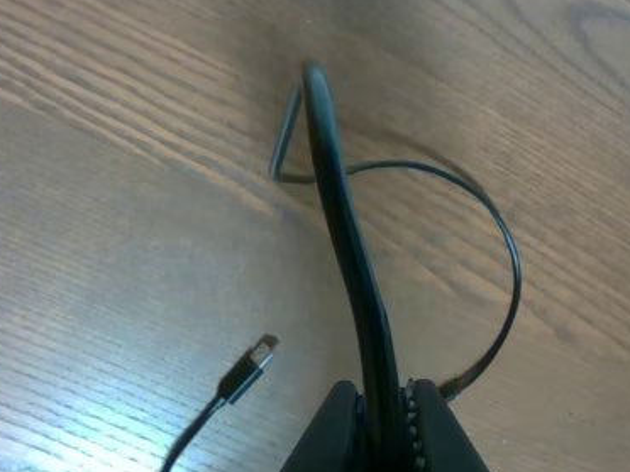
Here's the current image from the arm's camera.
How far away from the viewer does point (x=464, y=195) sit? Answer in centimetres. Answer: 39.1
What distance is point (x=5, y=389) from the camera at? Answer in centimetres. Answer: 33.5
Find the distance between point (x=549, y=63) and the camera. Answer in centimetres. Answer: 41.3
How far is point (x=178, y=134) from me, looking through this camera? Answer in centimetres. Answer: 36.2
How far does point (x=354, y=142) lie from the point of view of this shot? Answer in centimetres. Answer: 38.1
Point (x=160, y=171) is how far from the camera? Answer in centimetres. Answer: 35.8
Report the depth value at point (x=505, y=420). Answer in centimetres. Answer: 38.2
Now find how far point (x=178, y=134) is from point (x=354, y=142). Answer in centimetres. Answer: 11.5
